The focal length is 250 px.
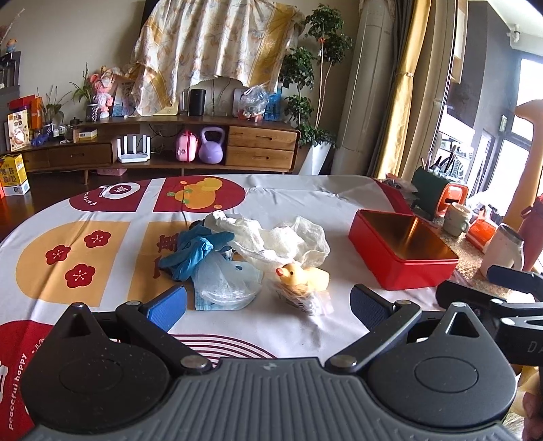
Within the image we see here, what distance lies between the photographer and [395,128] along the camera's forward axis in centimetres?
158.1

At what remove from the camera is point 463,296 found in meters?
0.119

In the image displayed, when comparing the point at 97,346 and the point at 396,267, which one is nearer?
the point at 97,346

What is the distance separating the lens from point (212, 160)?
171.5cm

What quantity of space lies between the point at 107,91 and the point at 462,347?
2.176 meters

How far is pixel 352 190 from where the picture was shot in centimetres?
71.0

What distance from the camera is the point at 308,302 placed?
29.3cm

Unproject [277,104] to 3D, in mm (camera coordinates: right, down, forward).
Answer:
(72, -979, 1896)

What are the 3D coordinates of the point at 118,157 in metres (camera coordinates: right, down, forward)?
(-1.103, -0.501, 1.581)

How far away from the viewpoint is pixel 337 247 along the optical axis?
1.584 feet

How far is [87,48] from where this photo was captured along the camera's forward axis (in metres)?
1.221

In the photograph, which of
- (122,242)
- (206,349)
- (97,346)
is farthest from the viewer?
(122,242)

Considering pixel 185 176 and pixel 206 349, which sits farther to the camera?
pixel 185 176

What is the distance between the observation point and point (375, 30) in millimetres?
1350

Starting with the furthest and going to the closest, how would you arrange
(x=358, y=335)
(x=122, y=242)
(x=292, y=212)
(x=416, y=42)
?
(x=416, y=42) > (x=292, y=212) > (x=122, y=242) > (x=358, y=335)

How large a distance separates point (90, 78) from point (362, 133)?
86.15 inches

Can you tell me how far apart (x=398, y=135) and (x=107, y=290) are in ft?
6.311

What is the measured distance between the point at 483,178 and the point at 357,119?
1911 millimetres

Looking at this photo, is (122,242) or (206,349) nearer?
(206,349)

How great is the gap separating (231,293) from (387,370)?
26.5 cm

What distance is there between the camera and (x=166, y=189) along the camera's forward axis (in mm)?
589

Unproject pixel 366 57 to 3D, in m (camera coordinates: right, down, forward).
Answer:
(0.735, -1.269, 1.498)

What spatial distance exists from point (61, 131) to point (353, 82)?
2.319 meters
